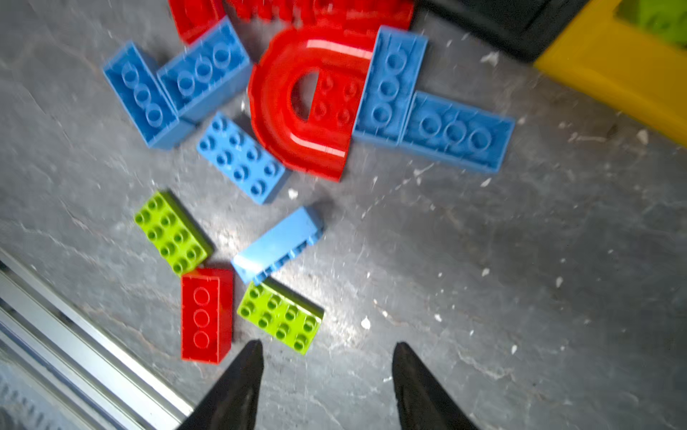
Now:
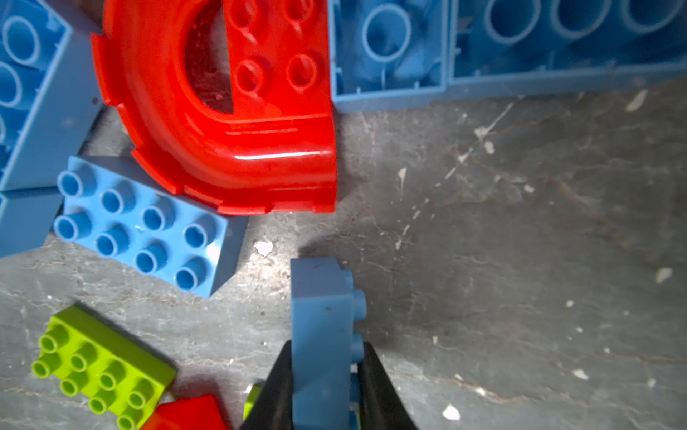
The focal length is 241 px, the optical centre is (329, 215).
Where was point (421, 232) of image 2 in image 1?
[376, 212]
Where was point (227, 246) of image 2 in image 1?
[278, 182]
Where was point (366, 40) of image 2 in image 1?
[373, 113]
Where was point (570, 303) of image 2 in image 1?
[440, 274]
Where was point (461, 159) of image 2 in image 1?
[404, 182]
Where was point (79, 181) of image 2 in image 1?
[221, 124]
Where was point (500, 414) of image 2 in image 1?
[392, 331]
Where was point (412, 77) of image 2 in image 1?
[388, 135]
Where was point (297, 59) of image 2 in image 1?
[342, 110]
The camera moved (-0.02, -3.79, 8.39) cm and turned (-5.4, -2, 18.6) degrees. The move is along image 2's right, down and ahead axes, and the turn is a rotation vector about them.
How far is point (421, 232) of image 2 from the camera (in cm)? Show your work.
In image 1: (376, 212)
Lens distortion: small
Without the rotation = (376, 212) rotated by (5.4, 2, -18.6) degrees = (378, 173)
Parallax in y = 173 - 232 = -59 px
Pixels from centre = 173 - 215 = -42 px
Depth = (focal length * move down - pixels from centre * move ahead) / parallax = (241 * (-3.79) - (-42) * 8.39) / (-59) = (-913.39 - (-352.38)) / (-59) = -561.01 / (-59) = 9.5 cm
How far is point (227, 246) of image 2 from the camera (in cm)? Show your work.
In image 1: (278, 182)
Lens distortion: small
Without the rotation = (278, 182) rotated by (5.4, 2, -18.6) degrees = (274, 176)
Parallax in y = 176 - 246 = -70 px
Pixels from centre = 176 - 215 = -39 px
Depth = (focal length * move down - pixels from centre * move ahead) / parallax = (241 * (-3.79) - (-39) * 8.39) / (-70) = (-913.39 - (-327.21)) / (-70) = -586.18 / (-70) = 8.4 cm
